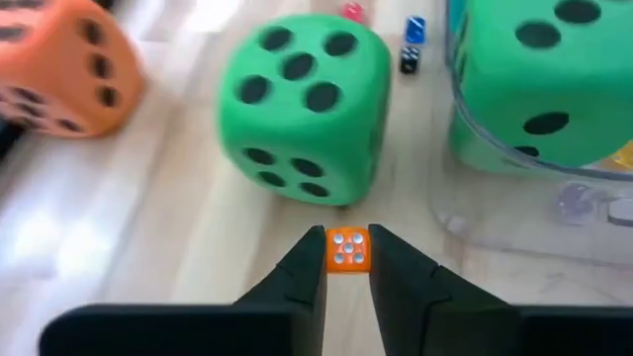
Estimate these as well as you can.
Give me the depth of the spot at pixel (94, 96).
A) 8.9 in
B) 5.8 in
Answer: A) 8.9 in
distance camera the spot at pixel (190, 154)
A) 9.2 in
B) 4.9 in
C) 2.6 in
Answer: A) 9.2 in
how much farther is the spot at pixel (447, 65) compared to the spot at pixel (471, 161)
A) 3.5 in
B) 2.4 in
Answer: B) 2.4 in
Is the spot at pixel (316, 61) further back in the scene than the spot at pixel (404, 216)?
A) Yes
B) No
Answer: B) No
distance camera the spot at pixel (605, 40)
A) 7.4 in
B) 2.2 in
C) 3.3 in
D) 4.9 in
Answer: D) 4.9 in
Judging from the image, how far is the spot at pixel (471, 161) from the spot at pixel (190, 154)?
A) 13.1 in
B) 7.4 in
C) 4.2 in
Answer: B) 7.4 in
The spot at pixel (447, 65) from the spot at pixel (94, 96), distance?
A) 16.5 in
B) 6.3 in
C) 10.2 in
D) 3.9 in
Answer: C) 10.2 in
